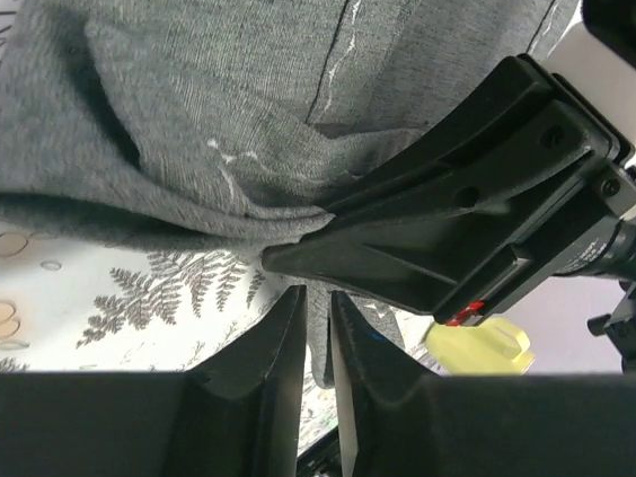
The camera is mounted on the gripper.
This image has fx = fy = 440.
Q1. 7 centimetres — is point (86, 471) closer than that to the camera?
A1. Yes.

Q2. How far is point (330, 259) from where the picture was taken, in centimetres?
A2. Roughly 18.1 centimetres.

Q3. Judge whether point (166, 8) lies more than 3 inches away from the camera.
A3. Yes.

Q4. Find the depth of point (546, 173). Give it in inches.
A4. Roughly 5.6 inches.

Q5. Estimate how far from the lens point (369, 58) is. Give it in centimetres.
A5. Roughly 17.7 centimetres.

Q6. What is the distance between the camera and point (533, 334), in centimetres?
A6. Roughly 62.9 centimetres.

